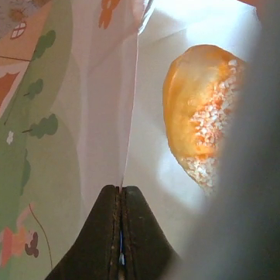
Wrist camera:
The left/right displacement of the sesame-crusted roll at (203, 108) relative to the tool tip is 4 cm to the right.
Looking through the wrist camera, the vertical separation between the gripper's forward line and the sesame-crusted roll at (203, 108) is 1 cm up.
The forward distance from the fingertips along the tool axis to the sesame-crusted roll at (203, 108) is 4 cm.
